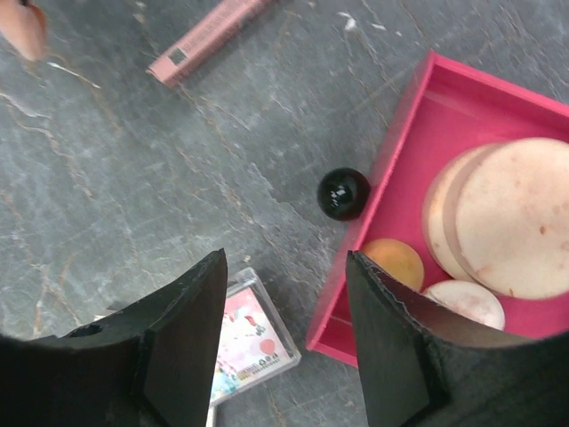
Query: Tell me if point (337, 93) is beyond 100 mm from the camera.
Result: Yep.
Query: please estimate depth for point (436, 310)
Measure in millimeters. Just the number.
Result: 87
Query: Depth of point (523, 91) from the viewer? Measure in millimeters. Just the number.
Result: 197
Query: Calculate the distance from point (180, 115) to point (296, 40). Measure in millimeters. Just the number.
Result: 85
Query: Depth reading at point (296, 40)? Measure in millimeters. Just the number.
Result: 235
